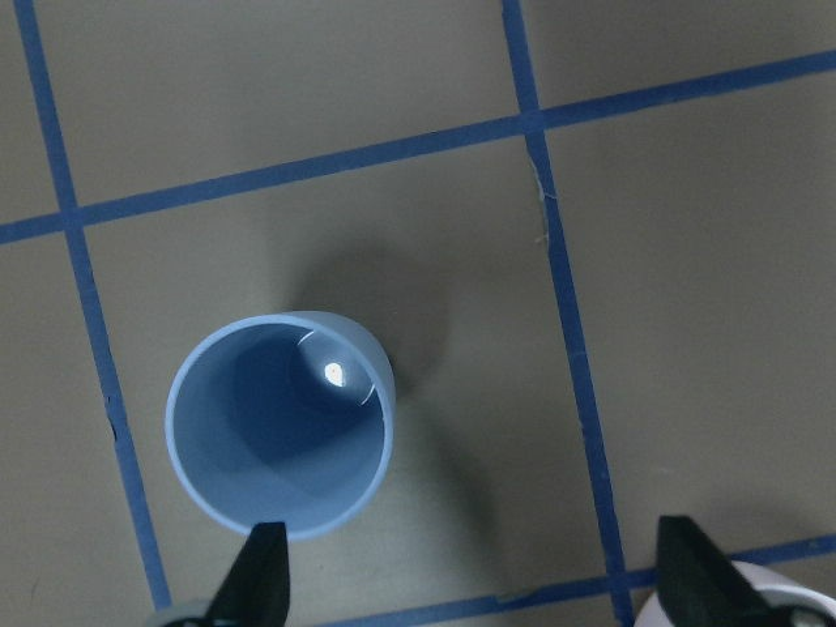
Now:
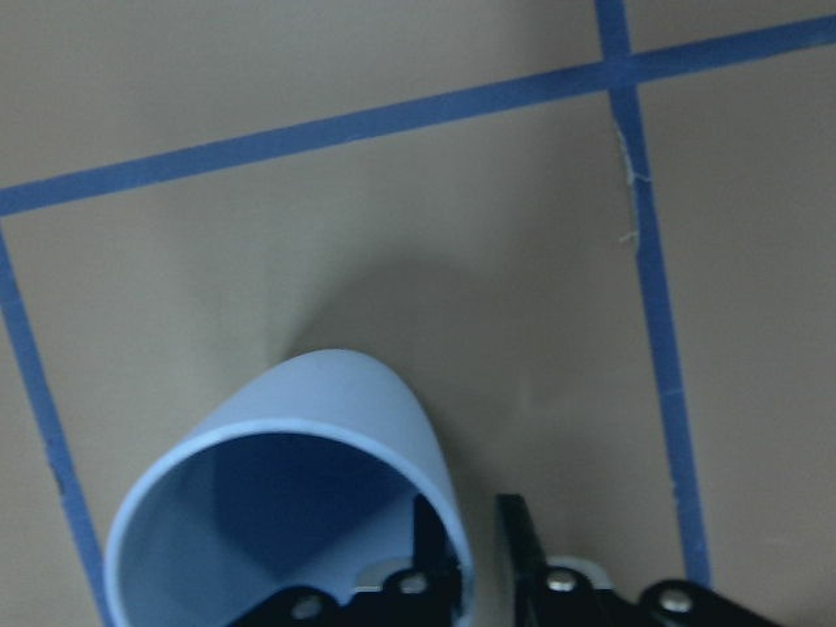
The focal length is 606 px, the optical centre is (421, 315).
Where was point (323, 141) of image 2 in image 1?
[321, 170]
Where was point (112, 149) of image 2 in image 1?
[166, 175]
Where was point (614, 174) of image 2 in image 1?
[530, 194]
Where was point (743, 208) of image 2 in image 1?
[623, 218]
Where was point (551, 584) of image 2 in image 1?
on the gripper
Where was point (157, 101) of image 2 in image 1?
[201, 140]
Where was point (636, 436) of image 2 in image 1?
[553, 388]
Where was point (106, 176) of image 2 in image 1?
[160, 195]
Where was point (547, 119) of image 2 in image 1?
[482, 155]
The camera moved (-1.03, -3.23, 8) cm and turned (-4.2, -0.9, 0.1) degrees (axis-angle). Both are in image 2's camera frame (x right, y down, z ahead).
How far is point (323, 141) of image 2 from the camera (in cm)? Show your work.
Match in image 1: (321, 170)
Lens distortion: small
Without the rotation = (321, 170) rotated by (4.2, 0.9, -0.1) degrees = (329, 123)
Disparity in y = 123 − 141 = -18 px
Pixels from centre = 123 − 315 = -192 px
Depth = (focal length × move down − pixels from centre × move ahead) ÷ disparity = (606 × (-3.23) − (-192) × 8) ÷ (-18) = (-1957.38 − (-1536)) ÷ (-18) = -421.38 ÷ (-18) = 23.4 cm
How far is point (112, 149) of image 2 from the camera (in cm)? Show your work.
Match in image 1: (166, 175)
Lens distortion: small
Without the rotation = (166, 175) rotated by (4.2, 0.9, -0.1) degrees = (172, 129)
Disparity in x = 172 − 112 = 60 px
Pixels from centre = 172 − 421 = -249 px
Depth = (focal length × move right − pixels from centre × move ahead) ÷ disparity = (606 × (-1.03) − (-249) × 8) ÷ 60 = (-624.18 − (-1992)) ÷ 60 = 1367.82 ÷ 60 = 22.8 cm
